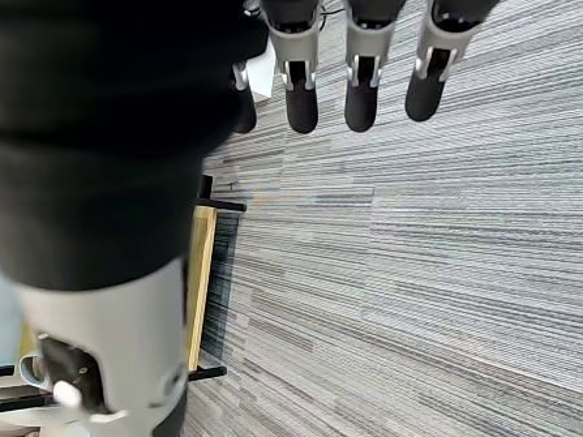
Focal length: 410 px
Given the spot at (264, 198) and the spot at (133, 405), the farther one from the lens is the spot at (264, 198).
The spot at (369, 273) has a depth from the camera of 85.9 centimetres.
The distance from the camera to the spot at (326, 124) minus the distance to the spot at (471, 184) comes out to 30.2 centimetres.
The spot at (298, 308) is farther from the camera than the spot at (226, 125) by 96.7 centimetres.
